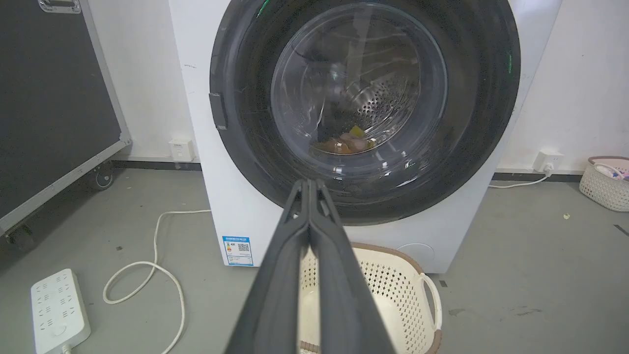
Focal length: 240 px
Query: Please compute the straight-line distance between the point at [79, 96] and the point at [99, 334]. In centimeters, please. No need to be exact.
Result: about 79cm
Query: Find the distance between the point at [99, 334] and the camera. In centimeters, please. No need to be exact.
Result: about 53cm
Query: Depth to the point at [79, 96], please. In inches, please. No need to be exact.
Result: about 32in
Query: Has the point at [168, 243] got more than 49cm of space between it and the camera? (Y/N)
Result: Y
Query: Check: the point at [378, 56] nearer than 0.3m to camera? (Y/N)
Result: N
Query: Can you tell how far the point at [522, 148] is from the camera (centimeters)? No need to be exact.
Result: about 104cm
